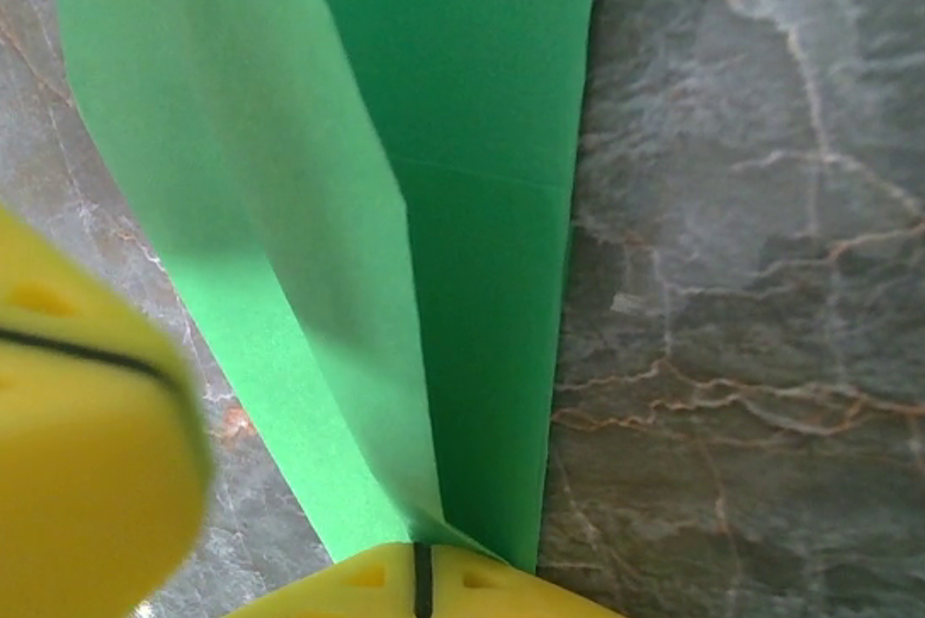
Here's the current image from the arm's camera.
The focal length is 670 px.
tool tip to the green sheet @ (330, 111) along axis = 1.2 cm
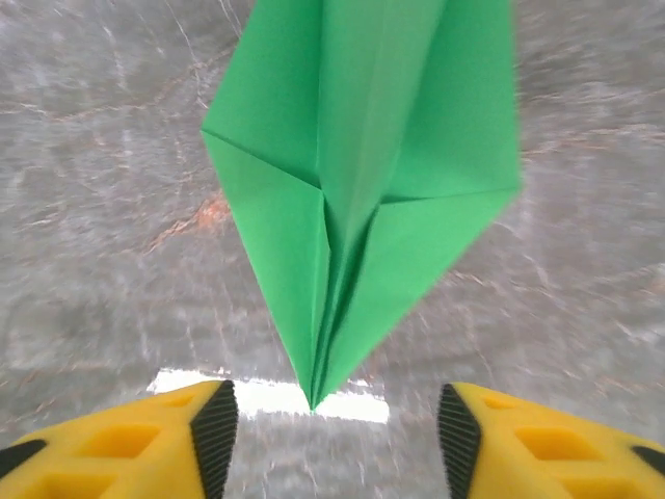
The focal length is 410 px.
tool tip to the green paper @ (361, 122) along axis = 7.1 cm
